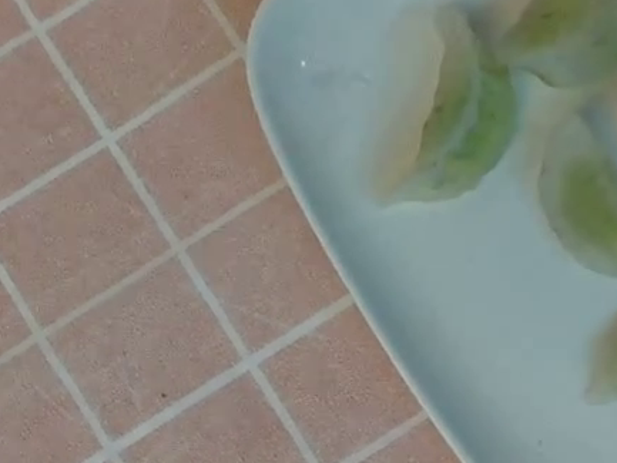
Where along the depth axis is the point at <208, 89>, counting from the camera (centimeters)? Answer: Roughly 38.1 centimeters from the viewpoint.
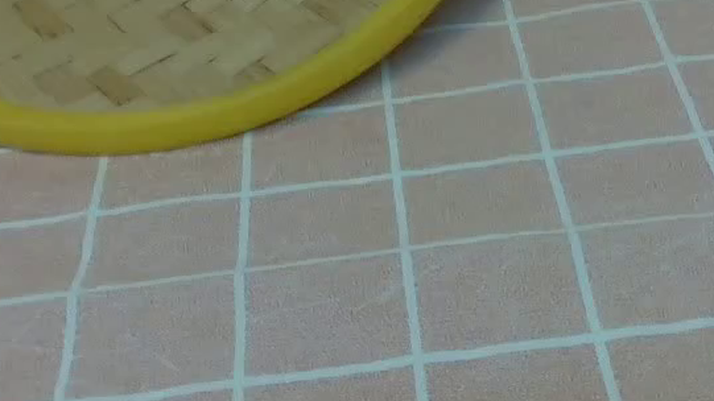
Where along the depth axis is the point at <268, 247>, counting from the camera (centimeters)? Answer: Roughly 35.0 centimeters from the viewpoint.
